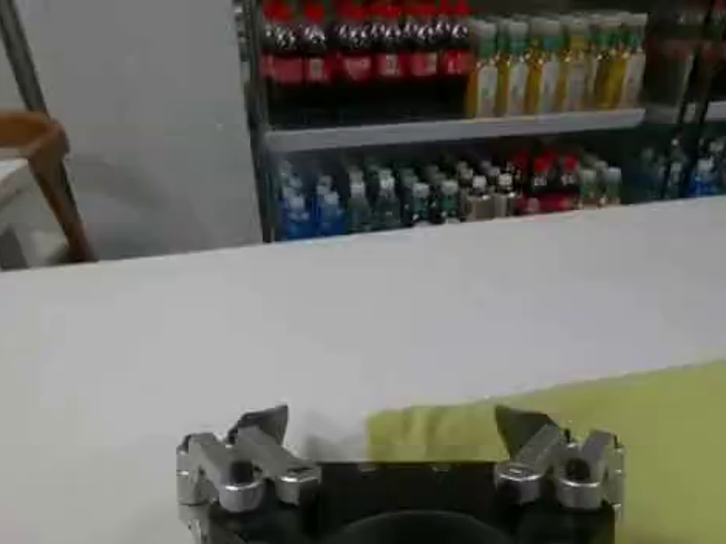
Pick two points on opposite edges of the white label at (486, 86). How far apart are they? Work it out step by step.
True size ≈ 10.7 cm
Edges: (485, 117), (488, 66)
Size in pixels = √((488 − 485)² + (117 − 66)²) = 51 px
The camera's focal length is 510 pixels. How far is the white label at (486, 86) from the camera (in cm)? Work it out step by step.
Depth = focal length × true size / size in pixels = 510 × 10.7 / 51 = 107.0 cm
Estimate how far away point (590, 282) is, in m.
0.354
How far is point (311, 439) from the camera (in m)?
0.236
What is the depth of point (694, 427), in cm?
23.2
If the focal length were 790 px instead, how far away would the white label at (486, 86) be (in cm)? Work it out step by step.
Depth = focal length × true size / size in pixels = 790 × 10.7 / 51 = 165.7 cm
